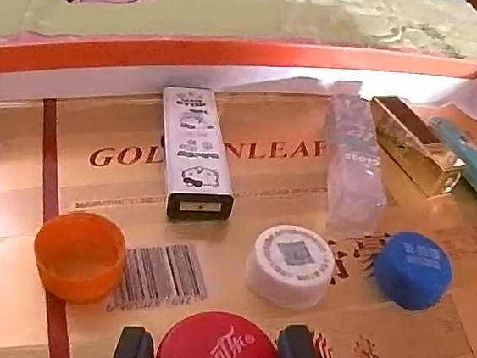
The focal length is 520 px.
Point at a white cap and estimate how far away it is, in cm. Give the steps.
Pixel: (290, 267)
Endpoints: (251, 252), (329, 282)
Span in pixels = √((329 - 251)² + (282 - 252)²) = 84 px
Actual span ≈ 2.8 cm
Distance = focal length · actual span / span in pixels = 520 · 2.8 / 84 = 17.3 cm
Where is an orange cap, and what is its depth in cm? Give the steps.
Pixel: (80, 255)
Endpoints: (37, 263), (126, 253)
Span in pixels = √((126 - 37)² + (263 - 253)²) = 90 px
Actual span ≈ 2.9 cm
Distance = focal length · actual span / span in pixels = 520 · 2.9 / 90 = 16.8 cm
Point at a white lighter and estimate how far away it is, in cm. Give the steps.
Pixel: (196, 150)
Endpoints: (164, 155), (224, 152)
Span in pixels = √((224 - 164)² + (155 - 152)²) = 60 px
Actual span ≈ 2.4 cm
Distance = focal length · actual span / span in pixels = 520 · 2.4 / 60 = 20.8 cm
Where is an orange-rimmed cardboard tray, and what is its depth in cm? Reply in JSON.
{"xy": [224, 58], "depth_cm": 24.8}
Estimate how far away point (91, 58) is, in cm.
22.9
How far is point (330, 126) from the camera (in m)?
0.240
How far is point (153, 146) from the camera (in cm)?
22.7
